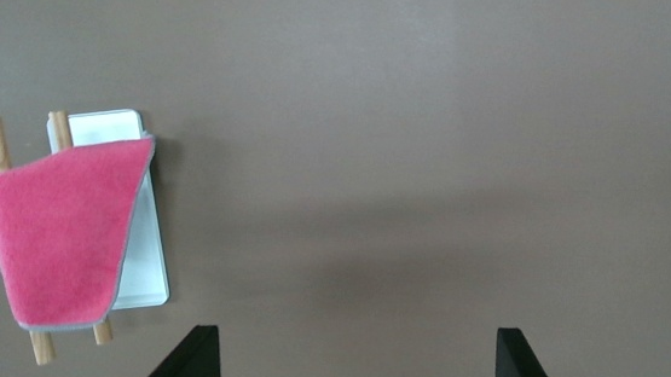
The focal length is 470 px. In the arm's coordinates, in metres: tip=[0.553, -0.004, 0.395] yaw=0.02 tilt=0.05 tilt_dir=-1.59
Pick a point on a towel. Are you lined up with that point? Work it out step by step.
Towel: pixel (65, 202)
Where the gripper would land: (383, 164)
Error right in the picture ≈ -0.304 m
Error up in the picture ≈ -0.014 m
Picture right, in the arm's axes = (cos(yaw), sin(yaw)) = (cos(0.02), sin(0.02)) = (1.000, 0.020)
Picture up, in the arm's axes = (-sin(yaw), cos(yaw)) = (-0.020, 1.000)
Move = error right * picture right + error up * picture up = -0.304 * (1.000, 0.020) + (-0.014) * (-0.020, 1.000) = (-0.304, -0.020) m
Target = tip + move = (0.553, -0.004) + (-0.304, -0.020) = (0.249, -0.024) m
Length of the move = sqrt((-0.304)^2 + (-0.020)^2) = 0.305 m
Lined up (within 0.02 m)? 0.305 >= 0.02, so no
